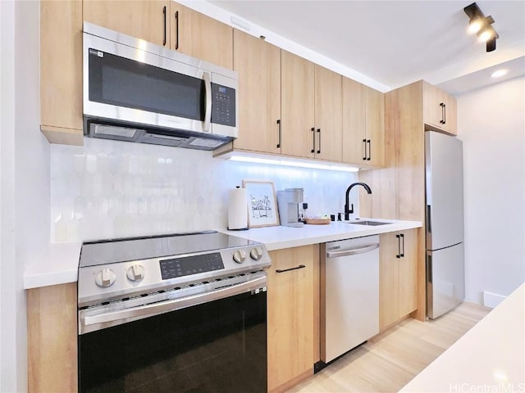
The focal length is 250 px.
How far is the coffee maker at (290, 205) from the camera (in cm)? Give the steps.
Edge pixels: (290, 188), (290, 226)
Physical size: about 31.5 cm
Size in the image = 226 - 188 = 38 px
Distance from the camera = focal length * physical size / size in the image = 250 * 31.5 / 38 = 207.2 cm
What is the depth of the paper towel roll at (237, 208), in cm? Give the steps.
Edge pixels: (237, 186), (237, 230)
Physical size: about 31.0 cm
Size in the image = 230 - 186 = 44 px
Distance from the camera = focal length * physical size / size in the image = 250 * 31.0 / 44 = 176.1 cm
